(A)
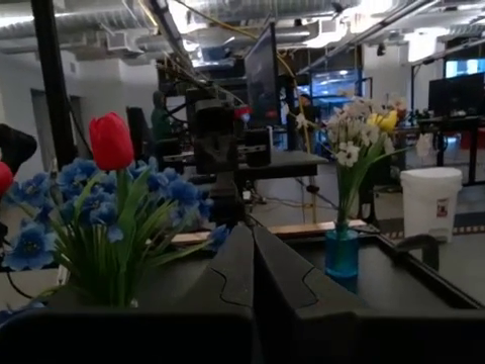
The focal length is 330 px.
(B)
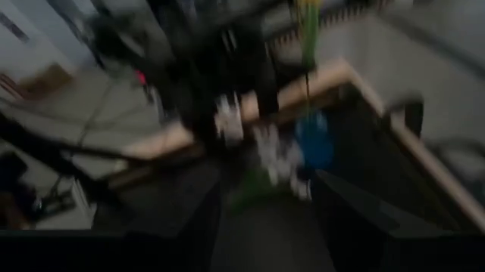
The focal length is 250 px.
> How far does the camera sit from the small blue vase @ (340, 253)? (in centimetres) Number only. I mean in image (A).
66
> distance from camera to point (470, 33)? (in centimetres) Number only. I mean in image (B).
176
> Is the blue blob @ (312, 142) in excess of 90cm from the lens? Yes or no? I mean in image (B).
no
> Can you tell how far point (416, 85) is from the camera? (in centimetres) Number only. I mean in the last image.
163
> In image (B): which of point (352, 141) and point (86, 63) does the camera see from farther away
point (86, 63)
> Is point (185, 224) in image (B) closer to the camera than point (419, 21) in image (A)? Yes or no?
yes
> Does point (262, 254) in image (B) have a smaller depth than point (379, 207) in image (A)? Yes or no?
yes
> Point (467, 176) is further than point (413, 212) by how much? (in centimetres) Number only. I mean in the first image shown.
170
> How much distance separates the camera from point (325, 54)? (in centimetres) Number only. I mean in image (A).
559
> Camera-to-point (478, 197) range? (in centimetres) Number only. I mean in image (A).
419
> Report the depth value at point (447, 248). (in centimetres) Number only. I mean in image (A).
285
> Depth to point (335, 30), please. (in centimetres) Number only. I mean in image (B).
251
